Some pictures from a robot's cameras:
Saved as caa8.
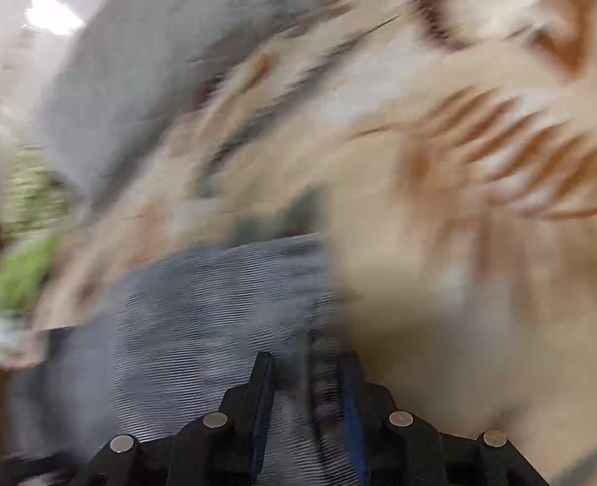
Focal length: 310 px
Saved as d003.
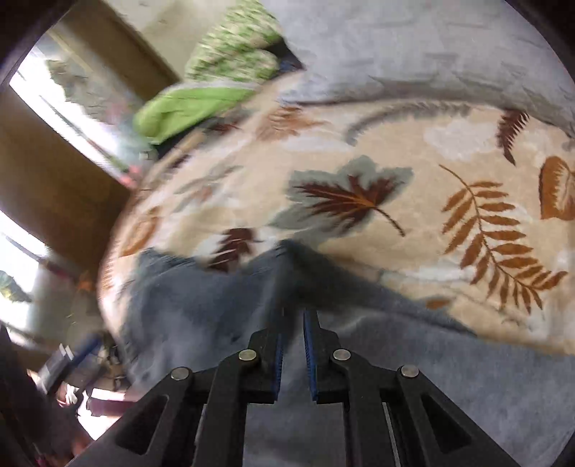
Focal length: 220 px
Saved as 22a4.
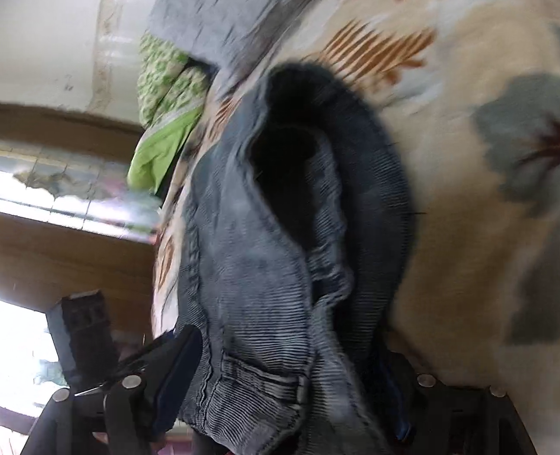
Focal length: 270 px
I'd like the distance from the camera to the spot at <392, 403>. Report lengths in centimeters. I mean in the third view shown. 6.5 centimetres
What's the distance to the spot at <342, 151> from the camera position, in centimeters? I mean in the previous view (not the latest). 27.0 centimetres
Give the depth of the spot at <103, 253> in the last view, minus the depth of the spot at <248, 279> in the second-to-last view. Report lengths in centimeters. 81.5 centimetres
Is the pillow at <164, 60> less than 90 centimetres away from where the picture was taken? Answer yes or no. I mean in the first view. yes
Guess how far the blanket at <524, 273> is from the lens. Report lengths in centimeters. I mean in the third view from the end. 9.8 centimetres
